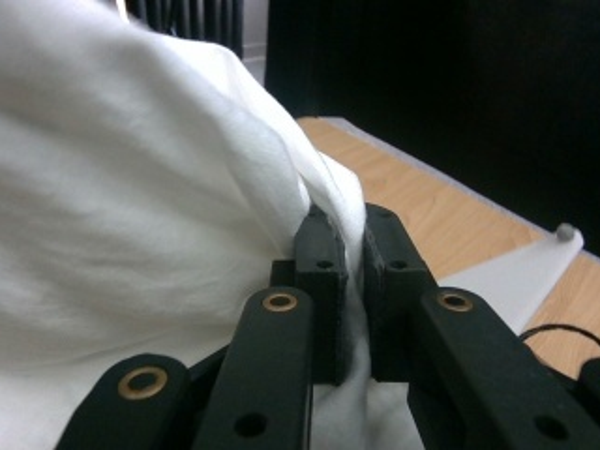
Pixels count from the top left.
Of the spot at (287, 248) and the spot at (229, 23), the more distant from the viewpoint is the spot at (229, 23).
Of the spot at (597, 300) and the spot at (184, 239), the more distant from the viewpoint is the spot at (597, 300).
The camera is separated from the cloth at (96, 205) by 12 cm.
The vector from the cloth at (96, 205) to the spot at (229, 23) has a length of 249 cm.
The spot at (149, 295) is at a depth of 12 cm.
